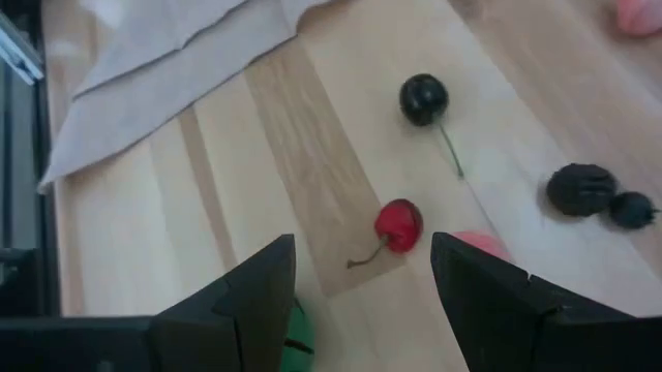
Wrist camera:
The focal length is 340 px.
how much do i slide the jaws over and up or down so they're lined up on the dark berry at 582,185
Give it in millimeters. Answer in JSON. Count right and up as positive.
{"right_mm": 92, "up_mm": 9}
In this wrist-cam shot, is the small red cherry at 398,222 right of the fingers? Answer in JSON.
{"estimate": true}
Estimate how much forward motion is left before the fingertips draw even with the dark berry at 582,185. Give it in millimeters. Answer in JSON.
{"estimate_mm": 31}
Question for the scene: gripper goes 20 mm ahead in its facing direction — is the small red cherry at 398,222 still beyond it? Answer in JSON.
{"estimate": true}
